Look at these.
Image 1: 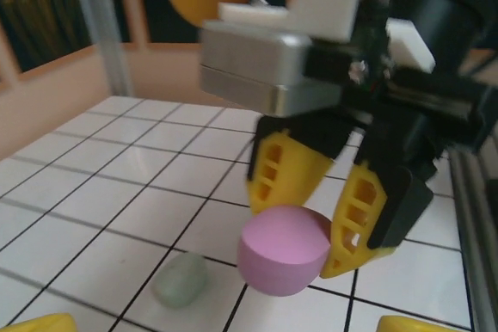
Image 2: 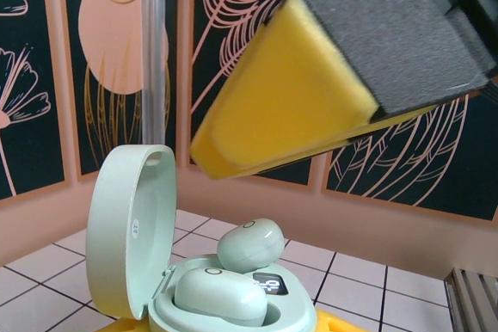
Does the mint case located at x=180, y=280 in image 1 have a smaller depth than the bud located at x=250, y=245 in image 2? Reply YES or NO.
NO
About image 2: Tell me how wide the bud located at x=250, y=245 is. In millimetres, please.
15 millimetres
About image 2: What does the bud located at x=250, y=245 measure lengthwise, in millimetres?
22 millimetres
